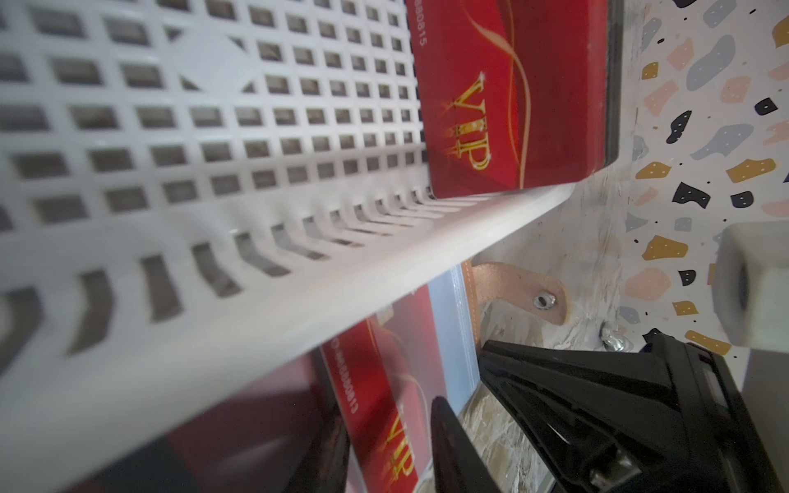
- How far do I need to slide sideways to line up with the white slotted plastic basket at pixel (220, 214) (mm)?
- left by 43 mm
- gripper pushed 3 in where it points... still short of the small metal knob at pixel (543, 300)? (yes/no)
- no
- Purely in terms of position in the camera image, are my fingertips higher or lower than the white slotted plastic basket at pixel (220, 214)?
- lower
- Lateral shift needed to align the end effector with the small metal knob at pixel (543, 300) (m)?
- right by 0.07 m
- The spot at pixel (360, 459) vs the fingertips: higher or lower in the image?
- lower
